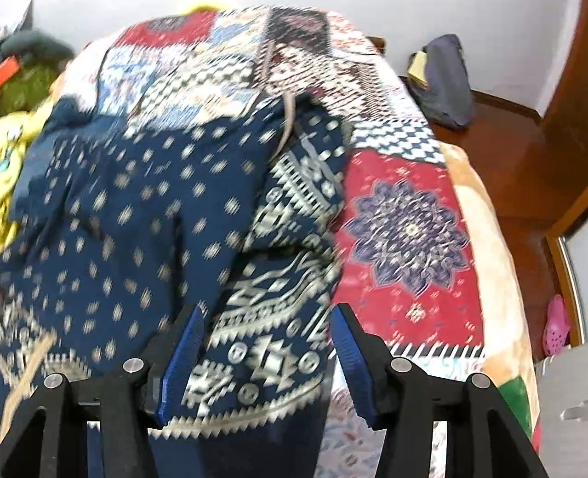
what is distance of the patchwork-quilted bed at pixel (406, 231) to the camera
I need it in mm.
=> It's 223 mm away.
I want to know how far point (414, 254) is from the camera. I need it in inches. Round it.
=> The camera is 8 in from point (414, 254).
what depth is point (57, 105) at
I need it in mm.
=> The camera is 369 mm from point (57, 105).
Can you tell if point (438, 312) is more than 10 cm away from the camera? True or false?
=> true
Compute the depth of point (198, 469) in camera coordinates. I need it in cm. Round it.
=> Roughly 11 cm from the viewpoint.
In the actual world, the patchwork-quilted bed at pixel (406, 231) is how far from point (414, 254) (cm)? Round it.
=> My estimate is 2 cm.
